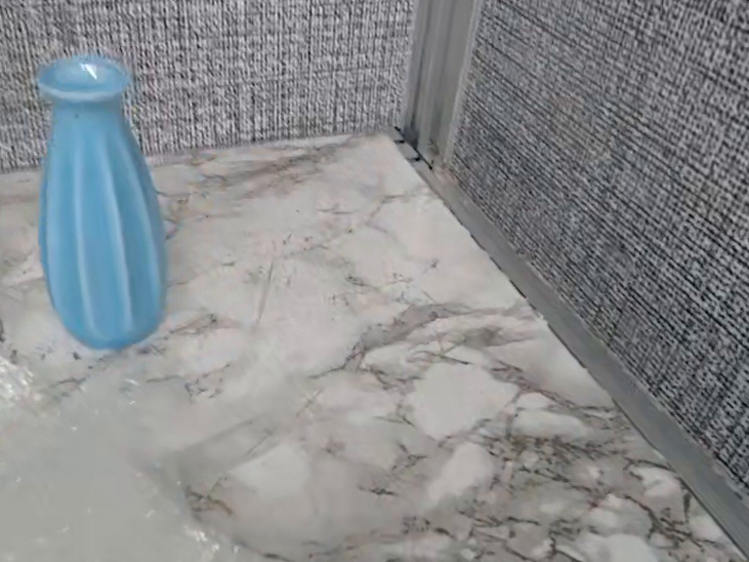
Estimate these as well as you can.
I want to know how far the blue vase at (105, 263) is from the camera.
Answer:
Roughly 31.5 cm.
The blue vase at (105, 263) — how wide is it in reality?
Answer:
About 5.2 cm.
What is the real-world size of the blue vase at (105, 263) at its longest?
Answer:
It measures roughly 12.8 cm.
